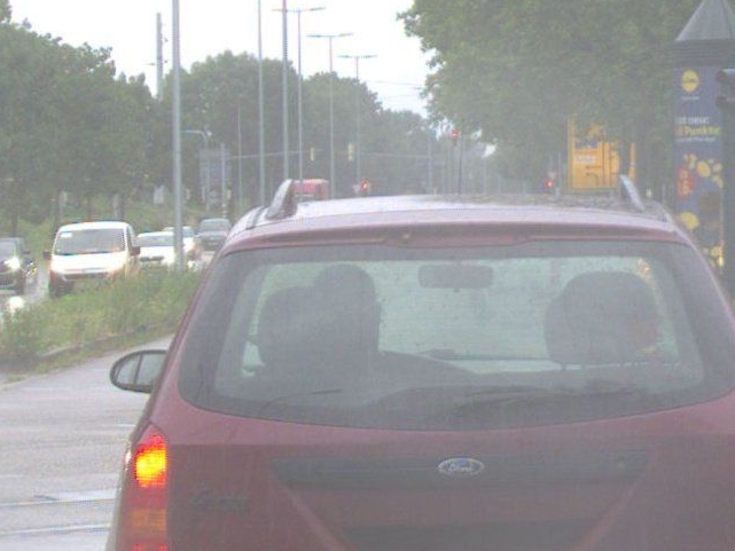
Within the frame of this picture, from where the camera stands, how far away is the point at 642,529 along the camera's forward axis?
819 centimetres

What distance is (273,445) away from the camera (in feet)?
26.8

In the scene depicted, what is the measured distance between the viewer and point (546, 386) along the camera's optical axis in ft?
27.2

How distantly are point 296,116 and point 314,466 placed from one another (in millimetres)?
735

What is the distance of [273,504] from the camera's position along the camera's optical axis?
8.19 meters

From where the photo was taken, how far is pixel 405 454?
8212mm

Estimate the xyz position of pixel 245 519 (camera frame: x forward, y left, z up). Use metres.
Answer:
(8.22, 0.25, -0.51)

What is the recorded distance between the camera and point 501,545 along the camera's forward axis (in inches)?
324

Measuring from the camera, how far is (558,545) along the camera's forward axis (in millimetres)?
8185

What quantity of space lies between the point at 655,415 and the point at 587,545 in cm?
31

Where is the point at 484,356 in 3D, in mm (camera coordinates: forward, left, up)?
(8202, -244, -168)

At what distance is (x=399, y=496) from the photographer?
815 cm

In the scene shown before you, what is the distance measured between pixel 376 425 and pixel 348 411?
0.09 m

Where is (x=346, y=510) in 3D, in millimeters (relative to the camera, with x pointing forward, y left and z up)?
(8187, 43, -486)

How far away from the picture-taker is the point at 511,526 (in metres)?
8.21
